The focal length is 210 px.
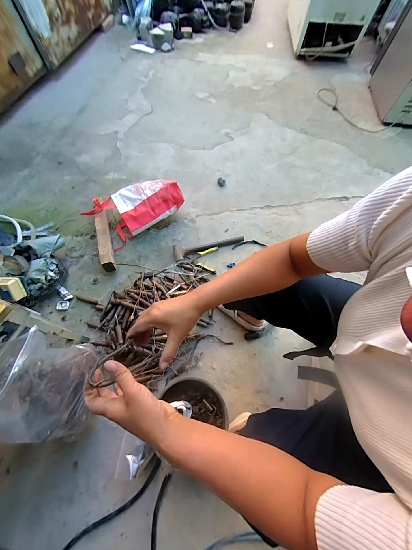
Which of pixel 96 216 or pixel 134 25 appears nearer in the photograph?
pixel 96 216

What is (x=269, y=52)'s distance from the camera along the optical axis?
5.871 ft

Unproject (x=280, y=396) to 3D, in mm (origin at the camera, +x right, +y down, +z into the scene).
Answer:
(275, 446, 767)

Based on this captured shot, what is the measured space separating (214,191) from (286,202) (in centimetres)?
43.1

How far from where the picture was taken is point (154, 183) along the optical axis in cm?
103.7

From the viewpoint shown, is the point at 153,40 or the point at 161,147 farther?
the point at 153,40

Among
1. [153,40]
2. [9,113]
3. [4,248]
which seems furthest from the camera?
[153,40]

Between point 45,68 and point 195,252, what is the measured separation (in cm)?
167.9

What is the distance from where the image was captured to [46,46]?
1.33 meters

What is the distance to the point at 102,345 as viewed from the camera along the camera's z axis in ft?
2.62

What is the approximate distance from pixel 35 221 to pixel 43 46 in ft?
3.88

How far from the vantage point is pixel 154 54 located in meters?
1.74

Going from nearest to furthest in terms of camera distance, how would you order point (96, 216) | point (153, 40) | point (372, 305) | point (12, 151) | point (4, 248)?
point (372, 305), point (4, 248), point (96, 216), point (12, 151), point (153, 40)

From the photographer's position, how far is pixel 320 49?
1718 millimetres

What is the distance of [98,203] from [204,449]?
41.42 inches

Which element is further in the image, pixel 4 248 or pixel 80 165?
pixel 80 165

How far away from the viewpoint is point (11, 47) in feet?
3.98

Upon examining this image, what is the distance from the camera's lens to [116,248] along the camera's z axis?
1030 millimetres

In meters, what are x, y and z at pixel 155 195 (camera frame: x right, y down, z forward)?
(-0.242, -0.378, 0.998)

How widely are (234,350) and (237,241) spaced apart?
0.53m

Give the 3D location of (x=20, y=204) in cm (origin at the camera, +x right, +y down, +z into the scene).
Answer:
(-102.0, -38.4, 114.7)

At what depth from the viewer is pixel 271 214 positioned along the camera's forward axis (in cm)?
118.7

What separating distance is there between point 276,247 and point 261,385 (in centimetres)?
62.1
